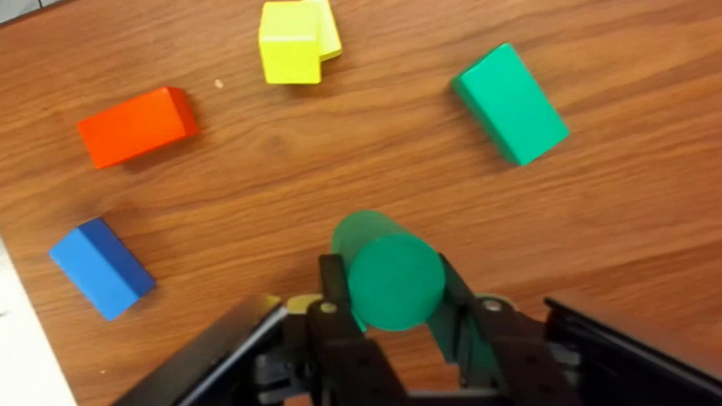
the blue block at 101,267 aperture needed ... 38 mm
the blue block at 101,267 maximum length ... 58 mm
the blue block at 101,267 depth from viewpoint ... 293 mm
